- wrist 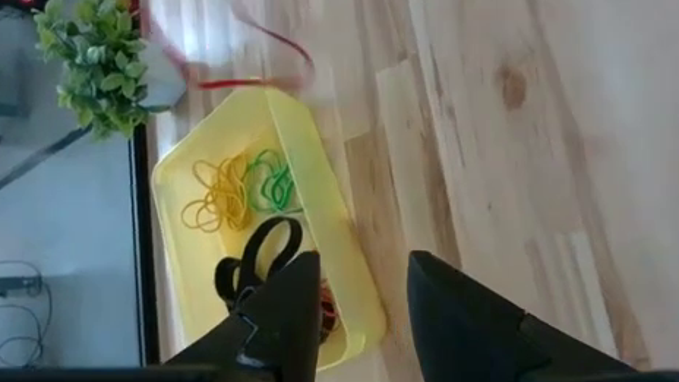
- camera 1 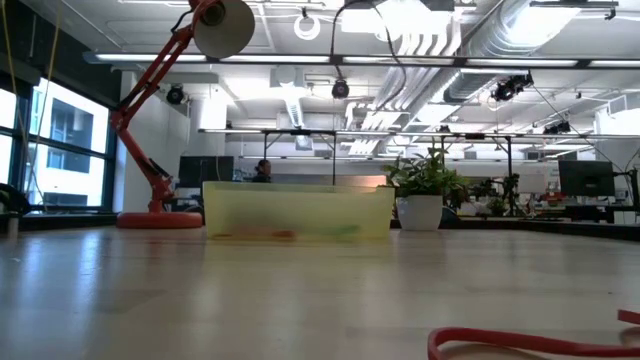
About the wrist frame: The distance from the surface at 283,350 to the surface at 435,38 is thirty-seven centimetres.
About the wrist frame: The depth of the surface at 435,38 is thirty-nine centimetres.
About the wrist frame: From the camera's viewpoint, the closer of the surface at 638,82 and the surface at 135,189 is the surface at 638,82.
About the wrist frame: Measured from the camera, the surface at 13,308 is two hundred eighty-eight centimetres away.
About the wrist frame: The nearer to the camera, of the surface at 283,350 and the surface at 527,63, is the surface at 283,350.
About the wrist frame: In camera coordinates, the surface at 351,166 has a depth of forty-three centimetres.
